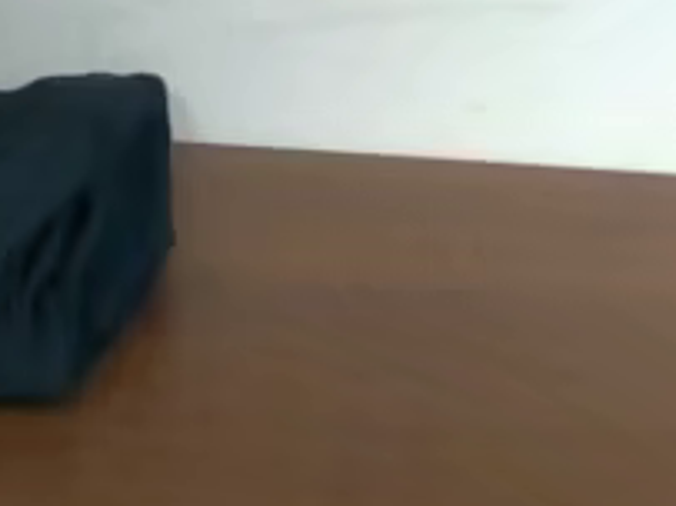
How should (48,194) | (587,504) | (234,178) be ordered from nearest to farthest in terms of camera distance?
(587,504) < (48,194) < (234,178)

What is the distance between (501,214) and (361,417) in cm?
20.1

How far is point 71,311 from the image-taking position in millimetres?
404

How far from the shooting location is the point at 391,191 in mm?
591

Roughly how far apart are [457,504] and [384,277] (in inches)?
6.10

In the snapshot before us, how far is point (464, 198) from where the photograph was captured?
23.27 inches

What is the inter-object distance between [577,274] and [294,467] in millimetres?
209

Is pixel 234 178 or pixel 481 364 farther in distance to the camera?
pixel 234 178

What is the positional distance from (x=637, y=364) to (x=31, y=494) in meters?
0.26

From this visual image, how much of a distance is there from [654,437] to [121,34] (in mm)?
354

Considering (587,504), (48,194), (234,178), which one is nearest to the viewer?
(587,504)

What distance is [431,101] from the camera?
0.62 meters

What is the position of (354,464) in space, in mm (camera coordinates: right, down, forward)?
(5, 76, 388)

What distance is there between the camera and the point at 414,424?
41.2 centimetres

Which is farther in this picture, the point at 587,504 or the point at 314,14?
the point at 314,14

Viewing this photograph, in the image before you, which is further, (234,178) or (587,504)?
(234,178)

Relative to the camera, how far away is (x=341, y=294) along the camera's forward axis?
0.49m

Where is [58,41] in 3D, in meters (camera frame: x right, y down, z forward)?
(-0.156, -0.117, 0.595)

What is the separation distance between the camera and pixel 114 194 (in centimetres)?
47.5

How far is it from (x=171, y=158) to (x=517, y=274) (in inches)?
8.07

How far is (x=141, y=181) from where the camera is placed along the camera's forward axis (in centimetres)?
50.4

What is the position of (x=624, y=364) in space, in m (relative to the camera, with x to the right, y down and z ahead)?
(0.120, 0.047, 0.463)

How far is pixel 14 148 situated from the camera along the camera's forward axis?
475mm
